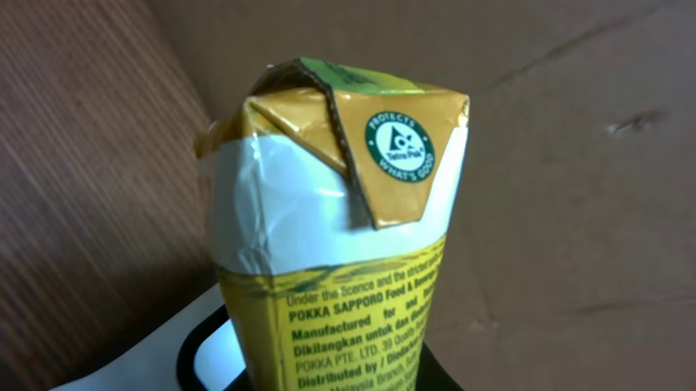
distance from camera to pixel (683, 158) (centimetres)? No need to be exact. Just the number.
16
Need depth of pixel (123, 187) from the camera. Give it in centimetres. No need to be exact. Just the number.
20
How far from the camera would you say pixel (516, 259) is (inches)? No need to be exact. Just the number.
9
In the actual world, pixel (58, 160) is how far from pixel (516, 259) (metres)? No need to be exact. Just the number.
0.26
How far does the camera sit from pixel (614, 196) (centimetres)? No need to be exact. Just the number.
18
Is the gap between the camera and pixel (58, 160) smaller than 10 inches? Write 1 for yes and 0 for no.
1
